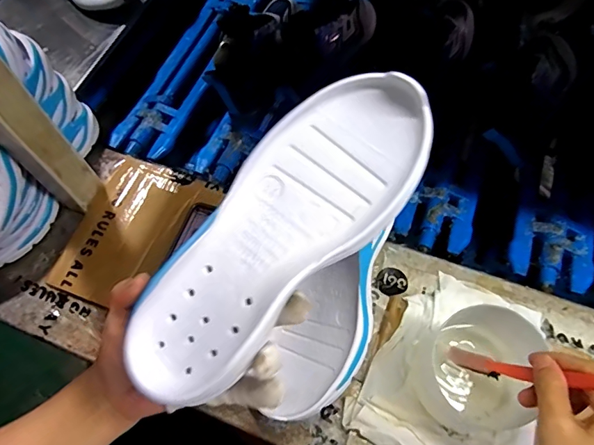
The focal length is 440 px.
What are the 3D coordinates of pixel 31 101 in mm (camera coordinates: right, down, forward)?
(-240, -109, 399)

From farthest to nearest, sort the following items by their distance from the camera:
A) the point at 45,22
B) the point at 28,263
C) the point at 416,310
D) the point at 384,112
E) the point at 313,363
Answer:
the point at 45,22 > the point at 28,263 > the point at 416,310 > the point at 313,363 > the point at 384,112

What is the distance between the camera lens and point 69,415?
1.029 ft

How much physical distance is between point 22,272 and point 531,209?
2.014 ft

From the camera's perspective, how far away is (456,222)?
0.548 m

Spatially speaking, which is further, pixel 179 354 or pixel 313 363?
pixel 313 363

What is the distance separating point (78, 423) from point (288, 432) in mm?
190

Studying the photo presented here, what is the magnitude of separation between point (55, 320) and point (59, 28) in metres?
0.471

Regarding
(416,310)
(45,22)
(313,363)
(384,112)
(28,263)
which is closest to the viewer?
(384,112)

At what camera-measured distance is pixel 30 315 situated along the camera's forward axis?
1.573 feet

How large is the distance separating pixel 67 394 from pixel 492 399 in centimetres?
35.5

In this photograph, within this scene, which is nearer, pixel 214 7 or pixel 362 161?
pixel 362 161

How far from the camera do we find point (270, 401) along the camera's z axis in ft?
0.886

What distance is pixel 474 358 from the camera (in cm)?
38.4

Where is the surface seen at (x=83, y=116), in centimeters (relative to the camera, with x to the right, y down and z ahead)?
(-26.8, -13.3, 55.5)

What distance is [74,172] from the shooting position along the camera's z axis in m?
0.497

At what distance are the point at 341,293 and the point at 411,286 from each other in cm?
12.4

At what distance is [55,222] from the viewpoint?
1.739 feet

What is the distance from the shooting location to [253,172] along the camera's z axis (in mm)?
277

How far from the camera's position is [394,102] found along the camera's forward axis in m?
0.258

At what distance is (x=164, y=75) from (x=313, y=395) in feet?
1.829

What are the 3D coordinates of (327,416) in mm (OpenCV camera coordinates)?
(30, 185, 421)

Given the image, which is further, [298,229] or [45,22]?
[45,22]
